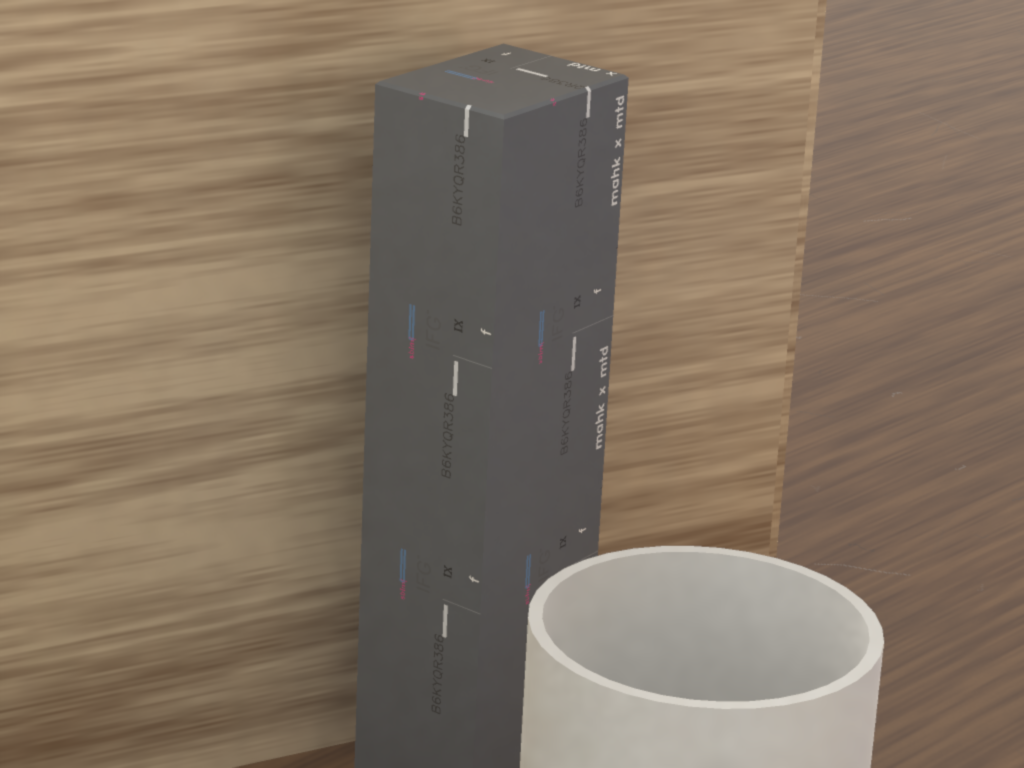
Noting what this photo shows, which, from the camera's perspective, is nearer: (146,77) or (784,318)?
(146,77)

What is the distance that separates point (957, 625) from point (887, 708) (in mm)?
59

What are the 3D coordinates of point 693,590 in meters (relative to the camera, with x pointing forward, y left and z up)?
(0.654, -0.041, -0.047)

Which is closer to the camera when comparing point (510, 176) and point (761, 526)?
point (510, 176)

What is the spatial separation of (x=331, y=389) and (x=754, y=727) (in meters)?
0.178

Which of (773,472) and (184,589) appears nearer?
(184,589)

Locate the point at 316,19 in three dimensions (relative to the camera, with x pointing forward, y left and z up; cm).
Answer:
(68.1, 4.6, 8.6)

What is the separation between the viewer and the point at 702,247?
2.493 feet

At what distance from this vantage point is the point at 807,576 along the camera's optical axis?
25.27 inches

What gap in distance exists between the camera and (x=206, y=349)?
0.699 meters

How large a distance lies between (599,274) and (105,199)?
0.118 meters

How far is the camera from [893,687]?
805mm

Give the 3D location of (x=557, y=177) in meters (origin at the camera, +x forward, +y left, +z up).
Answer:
(0.664, -0.010, 0.047)

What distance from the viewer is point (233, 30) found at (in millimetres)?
672

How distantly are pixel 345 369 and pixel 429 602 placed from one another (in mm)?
64

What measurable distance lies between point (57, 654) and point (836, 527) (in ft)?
0.941

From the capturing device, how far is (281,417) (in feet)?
2.350

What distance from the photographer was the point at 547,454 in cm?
69.2

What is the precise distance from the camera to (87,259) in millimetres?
675

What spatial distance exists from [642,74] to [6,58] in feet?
0.552

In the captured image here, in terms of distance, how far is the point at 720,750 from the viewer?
1.925 ft

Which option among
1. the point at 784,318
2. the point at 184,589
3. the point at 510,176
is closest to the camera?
the point at 510,176

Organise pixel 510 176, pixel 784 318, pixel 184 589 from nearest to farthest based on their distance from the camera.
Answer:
pixel 510 176 → pixel 184 589 → pixel 784 318
